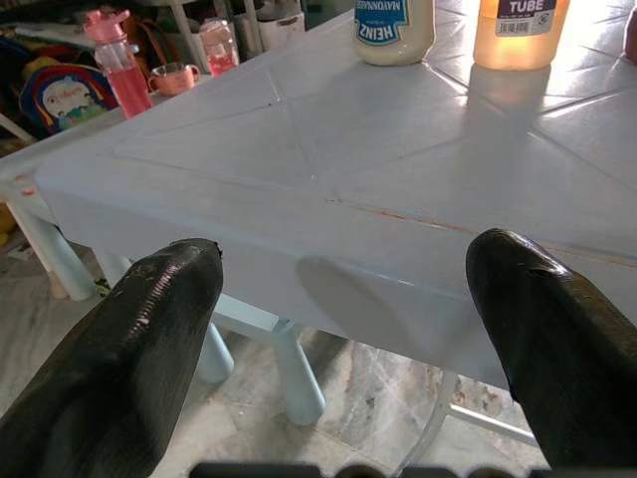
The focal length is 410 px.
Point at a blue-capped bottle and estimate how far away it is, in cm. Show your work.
Pixel: (394, 30)
Opposite edges: (354, 32), (434, 32)
Apparent span = 434 - 354 = 80 px
True span ~ 6.0 cm
Depth = focal length * true span / apparent span = 410 * 6.0 / 80 = 30.8 cm
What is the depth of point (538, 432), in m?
0.075
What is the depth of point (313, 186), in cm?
18.7
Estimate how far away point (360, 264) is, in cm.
14.5
